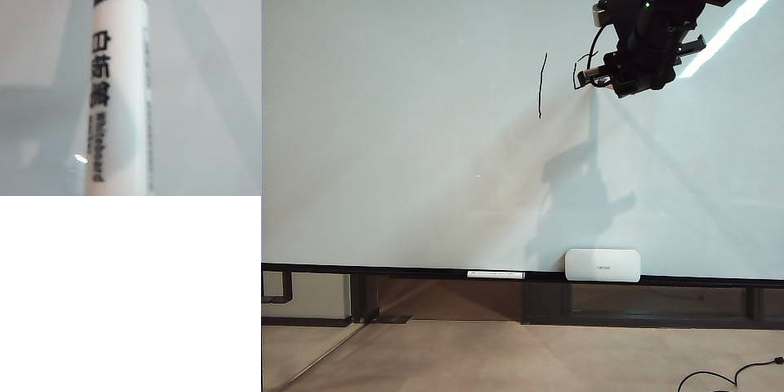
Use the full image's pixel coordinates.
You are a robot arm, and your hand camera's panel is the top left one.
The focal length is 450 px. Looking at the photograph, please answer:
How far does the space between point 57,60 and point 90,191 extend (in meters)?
0.12

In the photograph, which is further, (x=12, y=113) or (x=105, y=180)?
(x=12, y=113)

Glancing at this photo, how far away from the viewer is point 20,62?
21.0cm

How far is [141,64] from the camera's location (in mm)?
110

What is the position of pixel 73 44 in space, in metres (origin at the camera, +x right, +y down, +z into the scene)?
(-0.025, -0.023, 0.197)

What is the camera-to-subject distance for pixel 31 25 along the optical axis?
195 millimetres

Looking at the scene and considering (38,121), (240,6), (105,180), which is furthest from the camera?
(38,121)

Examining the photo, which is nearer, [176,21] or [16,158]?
[176,21]

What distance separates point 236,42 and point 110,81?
0.09m

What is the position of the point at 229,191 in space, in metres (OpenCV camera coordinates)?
(0.053, 0.050, 0.240)

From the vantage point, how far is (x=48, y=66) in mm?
208

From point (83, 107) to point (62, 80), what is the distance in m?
0.02

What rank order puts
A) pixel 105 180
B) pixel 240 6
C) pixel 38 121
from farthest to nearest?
pixel 38 121 > pixel 240 6 > pixel 105 180

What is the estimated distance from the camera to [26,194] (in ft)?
0.91

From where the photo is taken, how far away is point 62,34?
0.636ft

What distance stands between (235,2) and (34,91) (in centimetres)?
10.7

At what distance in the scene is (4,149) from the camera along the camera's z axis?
25.5 centimetres

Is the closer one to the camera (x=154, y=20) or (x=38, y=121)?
(x=154, y=20)

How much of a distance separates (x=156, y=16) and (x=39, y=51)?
5.8 centimetres

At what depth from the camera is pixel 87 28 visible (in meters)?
0.19

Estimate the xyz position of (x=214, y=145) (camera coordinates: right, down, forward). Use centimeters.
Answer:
(4.1, 2.3, 22.0)

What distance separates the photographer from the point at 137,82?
10.6cm

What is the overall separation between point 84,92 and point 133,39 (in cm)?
10.7
